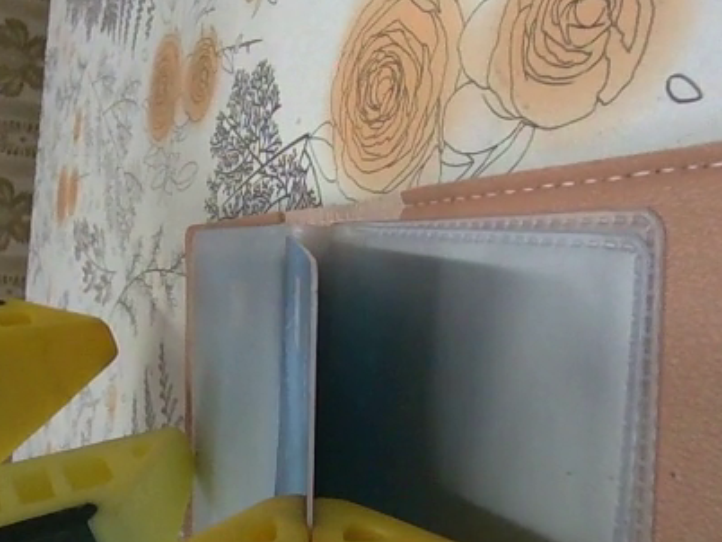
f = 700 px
**Question:** Of the two, the spot at pixel column 519, row 252 and the spot at pixel column 270, row 343, which is closest to the camera?
**Answer:** spot at pixel column 519, row 252

**Question:** Of the two, the spot at pixel column 625, row 56 and the spot at pixel column 264, row 173, which is closest to the camera?
**Answer:** spot at pixel column 625, row 56

**Question:** Of the two, the spot at pixel column 378, row 42 and the spot at pixel column 171, row 510, which is closest to the camera?
**Answer:** spot at pixel column 378, row 42

**Question:** How much distance lies between the spot at pixel column 378, row 42 and the spot at pixel column 171, row 510, point to point in millimeters? Number only.
**Answer:** 114

**Question:** Please report the distance between the lens and the spot at pixel column 378, row 176. Give it in millimeters. Number only.
**Answer:** 129

**Question:** Say how far the spot at pixel column 378, row 176 is from the spot at pixel column 264, row 173. Give it in millimeters. Number only.
**Answer:** 50

**Question:** What's the distance between the spot at pixel column 625, row 56 and the spot at pixel column 519, row 252 in millimeters? Number only.
**Answer:** 26

